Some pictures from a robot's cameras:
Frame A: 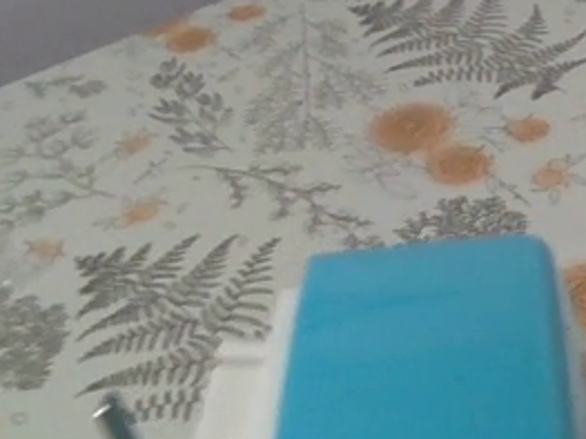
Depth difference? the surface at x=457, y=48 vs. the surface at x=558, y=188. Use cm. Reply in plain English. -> The camera's distance to the surface at x=457, y=48 is greater than its distance to the surface at x=558, y=188 by 10.8 cm.
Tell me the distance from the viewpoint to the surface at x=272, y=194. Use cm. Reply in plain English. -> From the lens, the surface at x=272, y=194 is about 44.2 cm away.
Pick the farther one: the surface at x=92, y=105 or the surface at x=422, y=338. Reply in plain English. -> Of the surface at x=92, y=105 and the surface at x=422, y=338, the one with the larger depth is the surface at x=92, y=105.
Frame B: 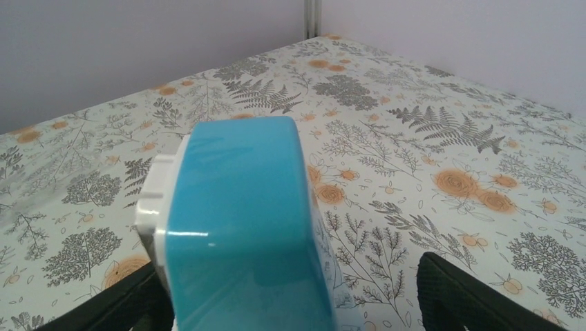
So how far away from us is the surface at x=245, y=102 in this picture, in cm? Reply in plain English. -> From where the picture was taken, the surface at x=245, y=102 is about 47.5 cm away.
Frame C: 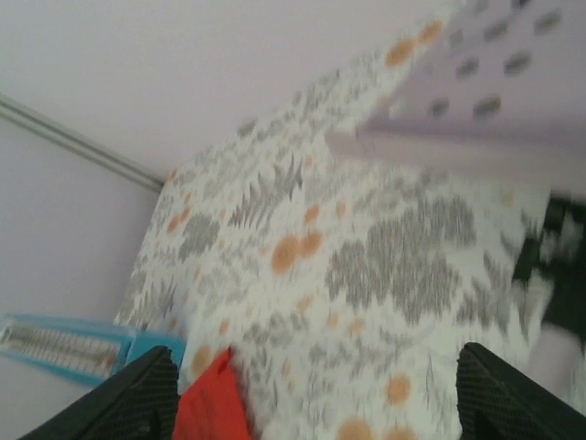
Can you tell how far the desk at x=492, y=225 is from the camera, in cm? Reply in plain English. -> From the viewpoint of this photo, the desk at x=492, y=225 is 29.7 cm away.
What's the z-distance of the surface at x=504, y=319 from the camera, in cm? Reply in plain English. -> Relative to the camera, the surface at x=504, y=319 sits at a depth of 26.3 cm.
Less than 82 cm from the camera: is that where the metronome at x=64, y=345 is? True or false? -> True
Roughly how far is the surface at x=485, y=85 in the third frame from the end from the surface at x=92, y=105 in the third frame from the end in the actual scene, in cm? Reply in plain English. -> The distance from the surface at x=485, y=85 in the third frame from the end to the surface at x=92, y=105 in the third frame from the end is 21.3 cm.
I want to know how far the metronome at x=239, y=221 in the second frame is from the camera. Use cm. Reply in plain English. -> Judging by eye, the metronome at x=239, y=221 in the second frame is 5.0 cm from the camera.
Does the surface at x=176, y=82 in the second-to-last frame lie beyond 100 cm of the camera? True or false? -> False
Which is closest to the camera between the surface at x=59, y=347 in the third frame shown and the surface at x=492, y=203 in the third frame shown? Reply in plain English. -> Checking the surface at x=59, y=347 in the third frame shown against the surface at x=492, y=203 in the third frame shown, the one with less depth is the surface at x=492, y=203 in the third frame shown.
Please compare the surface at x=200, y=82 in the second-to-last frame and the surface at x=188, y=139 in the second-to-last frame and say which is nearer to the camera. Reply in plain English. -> From the camera's viewpoint, the closer of the surface at x=200, y=82 in the second-to-last frame and the surface at x=188, y=139 in the second-to-last frame is the surface at x=188, y=139 in the second-to-last frame.
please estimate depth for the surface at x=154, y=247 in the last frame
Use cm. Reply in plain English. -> The photo places the surface at x=154, y=247 in the last frame at a depth of 79.5 cm.
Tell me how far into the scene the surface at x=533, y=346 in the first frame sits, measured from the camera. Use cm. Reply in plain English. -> The surface at x=533, y=346 in the first frame has a depth from the camera of 8.0 cm.
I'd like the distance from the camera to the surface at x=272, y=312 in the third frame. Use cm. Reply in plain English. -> The surface at x=272, y=312 in the third frame appears at a camera distance of 44.7 cm.
